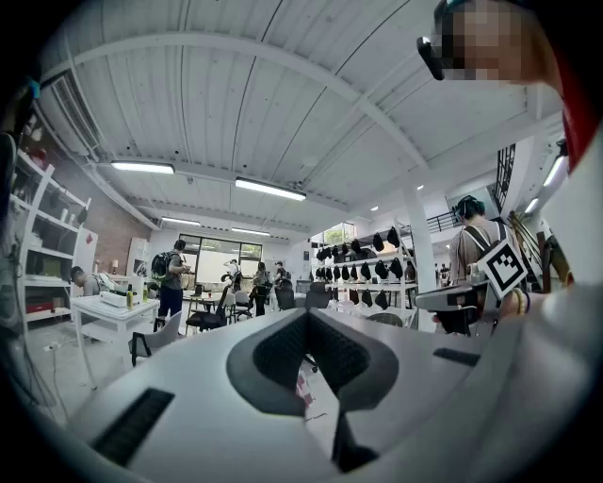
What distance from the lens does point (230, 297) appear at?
2.442m

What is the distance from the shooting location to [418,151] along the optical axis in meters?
1.484

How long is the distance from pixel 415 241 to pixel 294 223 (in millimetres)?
3404

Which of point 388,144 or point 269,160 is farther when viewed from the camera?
point 269,160

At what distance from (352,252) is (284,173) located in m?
1.909

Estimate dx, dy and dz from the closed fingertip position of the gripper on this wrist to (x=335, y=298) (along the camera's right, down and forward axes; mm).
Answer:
(585, 1055, 2390)

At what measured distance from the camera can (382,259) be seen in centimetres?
183.1

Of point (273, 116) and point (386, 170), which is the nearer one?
point (273, 116)

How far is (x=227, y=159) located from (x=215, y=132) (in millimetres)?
526

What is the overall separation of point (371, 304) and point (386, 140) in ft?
7.649

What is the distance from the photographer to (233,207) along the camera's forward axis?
3.427 meters

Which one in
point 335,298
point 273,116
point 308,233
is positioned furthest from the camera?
point 308,233

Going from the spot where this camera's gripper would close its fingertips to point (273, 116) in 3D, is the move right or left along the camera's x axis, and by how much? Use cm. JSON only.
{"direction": "left", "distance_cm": 36.0}

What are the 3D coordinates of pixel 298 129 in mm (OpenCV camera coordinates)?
(-74, -1365, 1502)

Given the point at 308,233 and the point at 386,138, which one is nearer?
the point at 386,138

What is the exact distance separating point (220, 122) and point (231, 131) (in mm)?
183

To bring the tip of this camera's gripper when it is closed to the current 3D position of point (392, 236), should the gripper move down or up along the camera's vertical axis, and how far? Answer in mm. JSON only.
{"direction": "up", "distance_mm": 94}

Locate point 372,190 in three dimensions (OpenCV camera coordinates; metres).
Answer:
(1.413, -1.020, 2.674)

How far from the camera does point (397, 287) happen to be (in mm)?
1596

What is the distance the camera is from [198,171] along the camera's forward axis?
1.858m

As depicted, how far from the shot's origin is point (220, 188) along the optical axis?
2.602 m

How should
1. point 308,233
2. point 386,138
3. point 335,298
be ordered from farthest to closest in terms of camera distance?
point 308,233 > point 335,298 > point 386,138

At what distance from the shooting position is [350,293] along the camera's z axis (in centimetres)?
218.0

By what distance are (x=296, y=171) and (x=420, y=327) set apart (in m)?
3.098

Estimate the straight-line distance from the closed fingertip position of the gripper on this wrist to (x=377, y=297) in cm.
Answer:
206.6

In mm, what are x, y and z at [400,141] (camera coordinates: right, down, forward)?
(1146, -1156, 1286)

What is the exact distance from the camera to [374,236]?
196.6 centimetres
